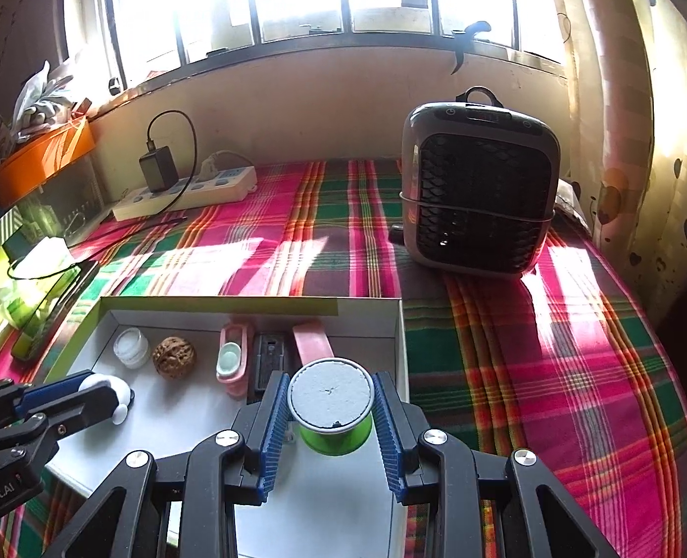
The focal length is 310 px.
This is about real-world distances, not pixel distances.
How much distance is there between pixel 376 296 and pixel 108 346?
0.229 meters

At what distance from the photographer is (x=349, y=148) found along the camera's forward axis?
46.7cm

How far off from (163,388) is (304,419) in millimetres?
127

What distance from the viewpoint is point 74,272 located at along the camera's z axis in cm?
30.1

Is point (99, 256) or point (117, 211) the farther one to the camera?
point (117, 211)

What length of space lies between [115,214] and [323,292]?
42.7cm

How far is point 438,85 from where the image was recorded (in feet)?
1.266

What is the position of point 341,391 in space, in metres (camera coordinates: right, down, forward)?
(-0.001, 0.042, 0.110)

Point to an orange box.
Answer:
(39, 162)

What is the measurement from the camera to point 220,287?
246 millimetres

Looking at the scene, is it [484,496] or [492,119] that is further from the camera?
[492,119]

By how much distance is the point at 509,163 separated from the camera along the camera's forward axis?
6.59 inches

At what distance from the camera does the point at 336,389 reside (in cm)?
11.0

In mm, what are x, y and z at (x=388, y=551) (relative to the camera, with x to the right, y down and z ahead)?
(23, 121, 95)

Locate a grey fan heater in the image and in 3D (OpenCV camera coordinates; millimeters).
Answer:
(477, 189), at (90, -61, 185)

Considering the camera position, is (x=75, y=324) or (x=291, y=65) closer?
(x=75, y=324)

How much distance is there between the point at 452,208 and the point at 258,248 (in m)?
0.181

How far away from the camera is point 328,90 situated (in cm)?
40.7

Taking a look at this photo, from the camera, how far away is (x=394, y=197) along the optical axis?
1.182 feet
